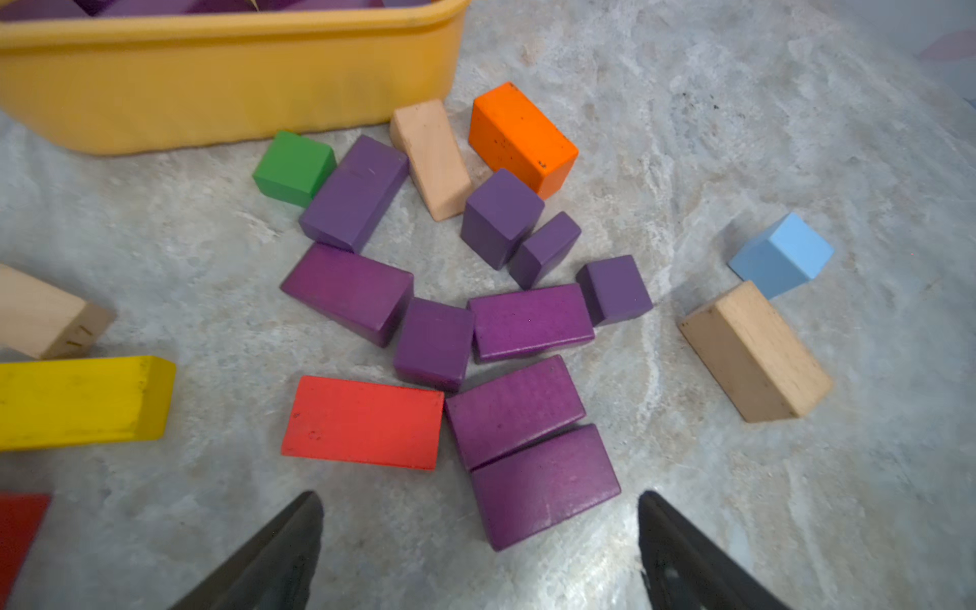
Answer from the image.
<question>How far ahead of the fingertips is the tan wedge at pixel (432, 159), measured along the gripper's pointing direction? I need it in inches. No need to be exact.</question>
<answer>roughly 6 in</answer>
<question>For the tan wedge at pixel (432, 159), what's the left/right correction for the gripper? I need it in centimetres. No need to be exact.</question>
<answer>left 3 cm</answer>
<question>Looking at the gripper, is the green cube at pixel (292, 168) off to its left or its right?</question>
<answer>left</answer>
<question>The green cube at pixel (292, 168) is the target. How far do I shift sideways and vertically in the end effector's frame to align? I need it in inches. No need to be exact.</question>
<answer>left 4 in and up 3 in</answer>
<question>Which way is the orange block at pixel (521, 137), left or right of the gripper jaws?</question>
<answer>right</answer>
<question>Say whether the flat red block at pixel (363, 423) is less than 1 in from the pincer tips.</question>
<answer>nope</answer>
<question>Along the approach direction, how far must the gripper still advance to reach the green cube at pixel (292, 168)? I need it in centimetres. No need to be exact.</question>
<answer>roughly 14 cm</answer>
